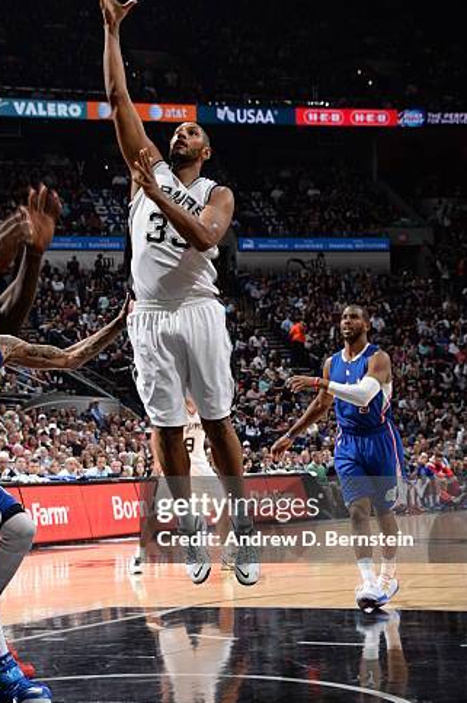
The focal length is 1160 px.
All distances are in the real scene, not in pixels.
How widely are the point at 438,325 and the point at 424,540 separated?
13407mm

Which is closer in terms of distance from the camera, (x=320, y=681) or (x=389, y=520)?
(x=320, y=681)

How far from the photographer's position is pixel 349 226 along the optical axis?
32.1 metres

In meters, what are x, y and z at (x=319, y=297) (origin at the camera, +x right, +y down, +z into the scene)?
(2.10, -1.32, 28.62)

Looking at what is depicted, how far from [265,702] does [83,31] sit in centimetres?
3029

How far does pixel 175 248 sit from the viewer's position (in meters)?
6.07

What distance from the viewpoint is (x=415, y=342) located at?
27872 mm

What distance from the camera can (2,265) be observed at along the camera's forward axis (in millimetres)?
4309

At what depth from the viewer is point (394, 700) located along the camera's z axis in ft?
17.3

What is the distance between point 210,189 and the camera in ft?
20.2

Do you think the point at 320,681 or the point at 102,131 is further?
the point at 102,131

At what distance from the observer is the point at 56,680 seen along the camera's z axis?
20.0 ft

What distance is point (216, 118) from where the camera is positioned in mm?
31749

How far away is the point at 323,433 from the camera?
22691 millimetres

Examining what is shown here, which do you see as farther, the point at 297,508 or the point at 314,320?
the point at 314,320

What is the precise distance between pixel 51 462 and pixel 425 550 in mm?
5497

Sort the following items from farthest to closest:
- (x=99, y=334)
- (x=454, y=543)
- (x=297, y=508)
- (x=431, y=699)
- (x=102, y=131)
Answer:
1. (x=102, y=131)
2. (x=297, y=508)
3. (x=454, y=543)
4. (x=99, y=334)
5. (x=431, y=699)

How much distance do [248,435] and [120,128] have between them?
15462 mm

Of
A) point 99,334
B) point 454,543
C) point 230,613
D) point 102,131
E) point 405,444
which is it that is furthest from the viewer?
point 102,131

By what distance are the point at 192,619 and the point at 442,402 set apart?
59.2 feet

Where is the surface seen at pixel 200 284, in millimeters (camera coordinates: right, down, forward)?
(-178, -355, 6180)

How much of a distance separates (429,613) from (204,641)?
2073mm

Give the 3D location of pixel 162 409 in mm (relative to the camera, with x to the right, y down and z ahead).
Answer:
(-377, 308, 6153)
